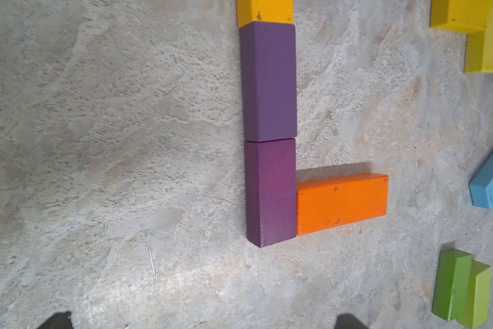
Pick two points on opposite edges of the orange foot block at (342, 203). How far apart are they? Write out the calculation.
Physical size ≈ 3.1 cm
Edge pixels: (338, 177), (346, 223)
Apparent size = √((346 - 338)² + (223 - 177)²) = 47 px
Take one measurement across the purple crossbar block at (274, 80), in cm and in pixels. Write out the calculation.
Physical size ≈ 3.1 cm
Edge pixels: (241, 82), (296, 79)
Apparent size = √((296 - 241)² + (82 - 79)²) = 55 px
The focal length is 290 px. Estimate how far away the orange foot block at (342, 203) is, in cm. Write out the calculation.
Distance from the camera = focal length · physical size / apparent size = 290 · 3.1 / 47 = 19.1 cm
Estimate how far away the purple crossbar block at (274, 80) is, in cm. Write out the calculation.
Distance from the camera = focal length · physical size / apparent size = 290 · 3.1 / 55 = 16.3 cm
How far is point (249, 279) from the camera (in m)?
0.185
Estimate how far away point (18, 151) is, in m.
0.124
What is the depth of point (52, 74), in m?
0.127
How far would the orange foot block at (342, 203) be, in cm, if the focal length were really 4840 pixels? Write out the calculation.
Distance from the camera = focal length · physical size / apparent size = 4840 · 3.1 / 47 = 319.2 cm
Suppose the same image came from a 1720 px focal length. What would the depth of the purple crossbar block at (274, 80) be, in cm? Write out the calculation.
Distance from the camera = focal length · physical size / apparent size = 1720 · 3.1 / 55 = 96.9 cm
